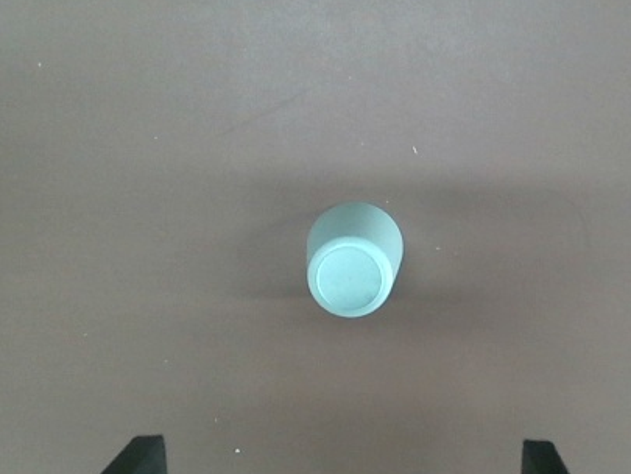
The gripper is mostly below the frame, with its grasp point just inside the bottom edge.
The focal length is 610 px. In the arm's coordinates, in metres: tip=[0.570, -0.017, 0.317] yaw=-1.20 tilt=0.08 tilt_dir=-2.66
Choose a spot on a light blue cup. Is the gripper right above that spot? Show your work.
Light blue cup: pixel (352, 240)
Spot straight below the gripper: (366, 256)
Gap right in the picture ≈ -0.009 m
Gap up in the picture ≈ 0.011 m
Picture right, in the arm's axes = (cos(yaw), sin(yaw)) = (cos(-1.20), sin(-1.20)) = (0.362, -0.932)
Picture up, in the arm's axes = (-sin(yaw), cos(yaw)) = (0.932, 0.362)
Move = gap right × picture right + gap up × picture up = -0.009 × (0.362, -0.932) + 0.011 × (0.932, 0.362) = (0.007, 0.012) m
Goal = tip + move = (0.570, -0.017) + (0.007, 0.012) = (0.577, -0.005) m
Distance to move = √(0.007² + 0.012²) = 0.014 m
Lined up (within 0.02 m)? 0.014 < 0.02, so yes
